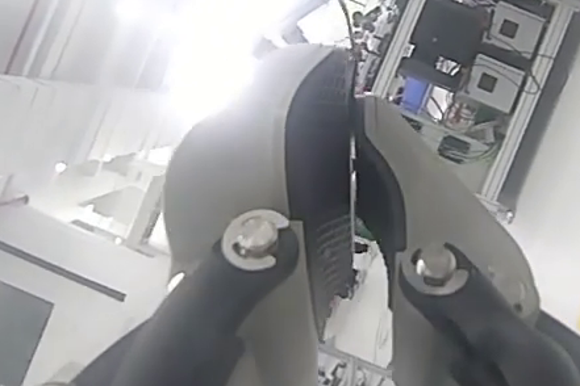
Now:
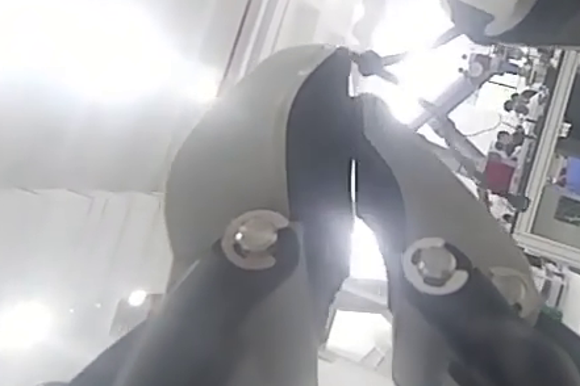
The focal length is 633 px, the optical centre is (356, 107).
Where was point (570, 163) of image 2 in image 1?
[407, 83]
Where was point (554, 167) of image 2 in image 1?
[393, 85]
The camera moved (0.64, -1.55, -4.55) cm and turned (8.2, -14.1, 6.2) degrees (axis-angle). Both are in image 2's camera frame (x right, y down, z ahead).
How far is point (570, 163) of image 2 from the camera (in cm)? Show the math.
Same point in image 1: (407, 83)
Lens distortion: small
Corrected for the turn = (407, 83) rotated by (-8.2, 14.1, -6.2) degrees = (573, 161)
Shift in x = 573 − 570 = 3 px, too small to triangulate
Depth by eye ≈ 322.8 cm
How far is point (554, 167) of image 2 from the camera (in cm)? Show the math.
Same point in image 1: (393, 85)
Lens distortion: small
Corrected for the turn = (393, 85) rotated by (-8.2, 14.1, -6.2) degrees = (558, 164)
Shift in x = 558 − 554 = 4 px, too small to triangulate
Depth by eye ≈ 324.2 cm
